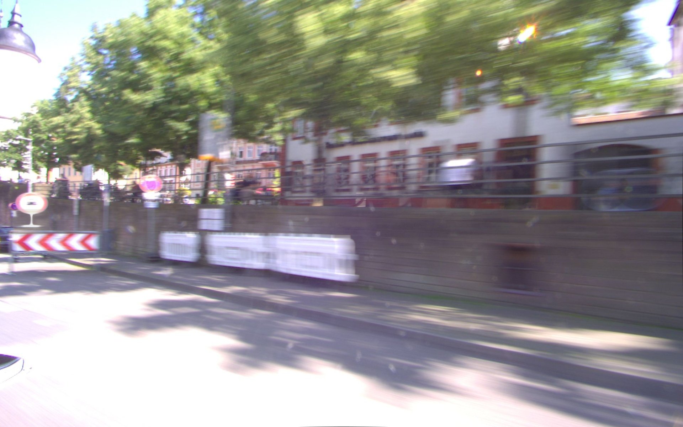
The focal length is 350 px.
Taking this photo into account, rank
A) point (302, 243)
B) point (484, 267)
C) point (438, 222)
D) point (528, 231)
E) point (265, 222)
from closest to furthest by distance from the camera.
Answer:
point (528, 231) < point (484, 267) < point (438, 222) < point (302, 243) < point (265, 222)

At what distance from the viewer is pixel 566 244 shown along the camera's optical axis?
204 inches

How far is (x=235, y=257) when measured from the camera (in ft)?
31.4

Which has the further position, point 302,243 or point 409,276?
point 302,243

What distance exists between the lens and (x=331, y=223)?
7.98 m

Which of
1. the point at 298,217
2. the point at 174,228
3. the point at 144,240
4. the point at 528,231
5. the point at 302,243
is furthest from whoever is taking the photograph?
the point at 144,240

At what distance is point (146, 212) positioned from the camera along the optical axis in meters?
13.9

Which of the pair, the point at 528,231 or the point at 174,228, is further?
the point at 174,228

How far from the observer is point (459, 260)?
6138 mm

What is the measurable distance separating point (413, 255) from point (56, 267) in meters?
12.3

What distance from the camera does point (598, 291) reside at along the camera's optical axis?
4.91 metres

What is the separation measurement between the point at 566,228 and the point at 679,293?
1435mm

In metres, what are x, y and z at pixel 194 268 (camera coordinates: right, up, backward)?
(-4.44, -1.41, -10.50)

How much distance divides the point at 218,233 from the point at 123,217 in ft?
26.1

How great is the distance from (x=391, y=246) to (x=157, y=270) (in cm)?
702

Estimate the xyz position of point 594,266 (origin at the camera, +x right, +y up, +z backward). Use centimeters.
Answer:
(358, -63, -495)

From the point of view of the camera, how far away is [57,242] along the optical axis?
10.7 meters

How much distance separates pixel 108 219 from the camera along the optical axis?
53.5ft

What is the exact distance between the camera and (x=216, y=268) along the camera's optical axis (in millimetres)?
9898

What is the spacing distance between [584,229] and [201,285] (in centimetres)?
725

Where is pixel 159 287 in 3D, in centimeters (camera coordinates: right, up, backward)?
(-439, -155, -841)

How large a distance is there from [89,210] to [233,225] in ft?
41.0

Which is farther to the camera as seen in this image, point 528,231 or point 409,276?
point 409,276
